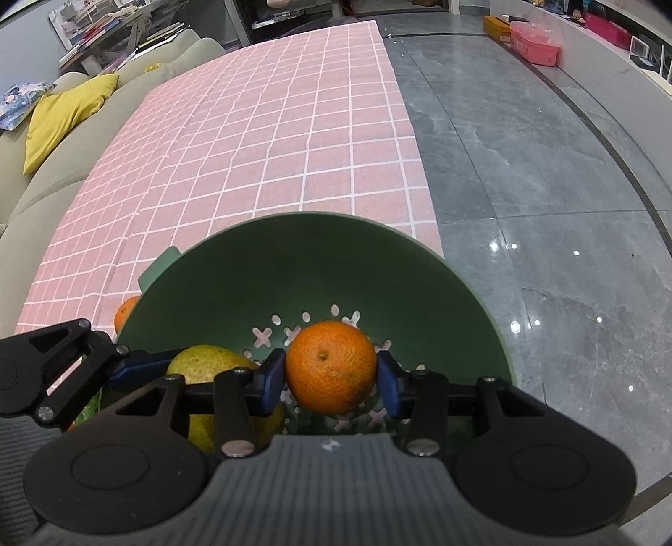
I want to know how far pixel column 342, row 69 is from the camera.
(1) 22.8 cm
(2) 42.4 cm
2
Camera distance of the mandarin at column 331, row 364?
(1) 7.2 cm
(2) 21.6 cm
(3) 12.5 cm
3
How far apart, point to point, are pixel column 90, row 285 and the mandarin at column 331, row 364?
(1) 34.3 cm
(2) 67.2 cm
1
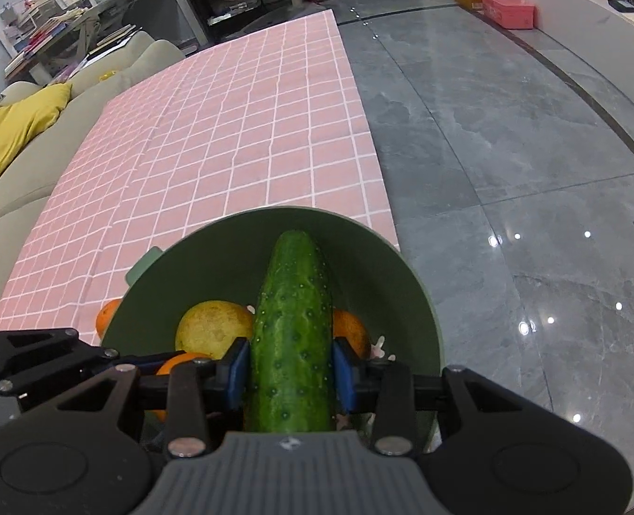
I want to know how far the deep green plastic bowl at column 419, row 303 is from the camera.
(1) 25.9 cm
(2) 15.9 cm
2
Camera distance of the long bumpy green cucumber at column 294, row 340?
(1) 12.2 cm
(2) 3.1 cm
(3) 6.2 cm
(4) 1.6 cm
1
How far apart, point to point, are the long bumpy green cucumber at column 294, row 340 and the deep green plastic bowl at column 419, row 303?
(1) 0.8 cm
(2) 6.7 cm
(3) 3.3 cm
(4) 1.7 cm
2
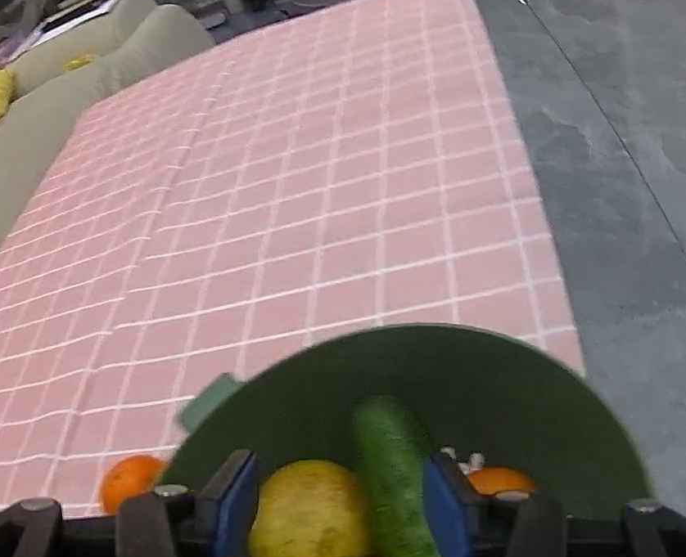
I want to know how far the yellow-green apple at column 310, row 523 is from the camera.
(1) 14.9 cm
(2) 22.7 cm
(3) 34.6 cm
2
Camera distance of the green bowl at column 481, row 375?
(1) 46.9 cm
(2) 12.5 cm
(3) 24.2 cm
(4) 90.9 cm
3
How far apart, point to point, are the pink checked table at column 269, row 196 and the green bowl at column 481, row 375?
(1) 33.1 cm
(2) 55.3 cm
1
